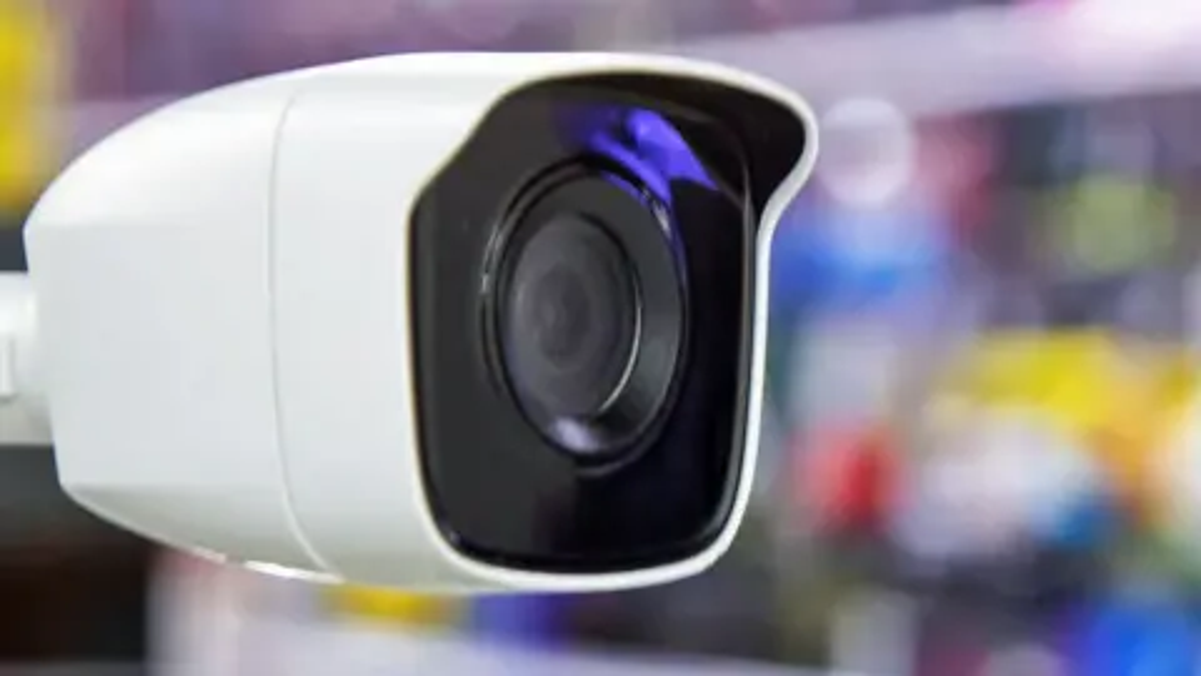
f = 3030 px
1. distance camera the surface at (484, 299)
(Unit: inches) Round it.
17 inches
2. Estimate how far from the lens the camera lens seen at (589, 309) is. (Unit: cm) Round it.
46 centimeters
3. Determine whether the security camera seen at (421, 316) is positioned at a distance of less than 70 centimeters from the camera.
yes
